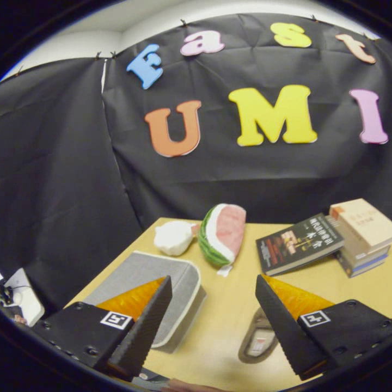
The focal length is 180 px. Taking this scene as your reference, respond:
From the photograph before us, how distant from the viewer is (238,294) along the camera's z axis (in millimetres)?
412

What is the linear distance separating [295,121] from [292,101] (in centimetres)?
11.1

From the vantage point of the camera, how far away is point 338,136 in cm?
51.3

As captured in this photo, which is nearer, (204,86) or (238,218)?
(238,218)

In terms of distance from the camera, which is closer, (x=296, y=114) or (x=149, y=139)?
(x=296, y=114)

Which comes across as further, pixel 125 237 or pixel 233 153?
pixel 125 237

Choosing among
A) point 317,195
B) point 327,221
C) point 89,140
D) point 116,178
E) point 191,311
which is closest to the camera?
point 191,311

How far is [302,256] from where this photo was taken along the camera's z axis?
40.1 centimetres

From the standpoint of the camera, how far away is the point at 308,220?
497 mm

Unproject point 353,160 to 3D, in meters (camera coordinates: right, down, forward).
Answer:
(0.671, -0.188, 0.514)

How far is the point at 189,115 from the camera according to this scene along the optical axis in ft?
2.519

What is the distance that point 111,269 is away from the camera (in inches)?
23.87

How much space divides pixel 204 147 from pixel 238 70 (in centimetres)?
48.0

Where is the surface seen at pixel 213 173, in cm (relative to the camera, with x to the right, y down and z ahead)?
(8.3, -12.1, 83.2)

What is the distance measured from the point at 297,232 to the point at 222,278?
295 mm

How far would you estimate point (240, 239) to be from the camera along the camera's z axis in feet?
1.793

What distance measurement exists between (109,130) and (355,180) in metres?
1.417

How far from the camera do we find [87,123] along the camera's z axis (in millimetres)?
851

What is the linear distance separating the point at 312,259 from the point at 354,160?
54.6 centimetres

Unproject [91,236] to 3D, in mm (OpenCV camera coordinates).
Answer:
(-666, 278, 935)

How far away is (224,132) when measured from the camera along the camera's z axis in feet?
2.413

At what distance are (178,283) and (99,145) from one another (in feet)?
3.384

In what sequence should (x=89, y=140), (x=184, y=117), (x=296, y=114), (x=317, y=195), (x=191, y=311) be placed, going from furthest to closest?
1. (x=89, y=140)
2. (x=184, y=117)
3. (x=317, y=195)
4. (x=296, y=114)
5. (x=191, y=311)
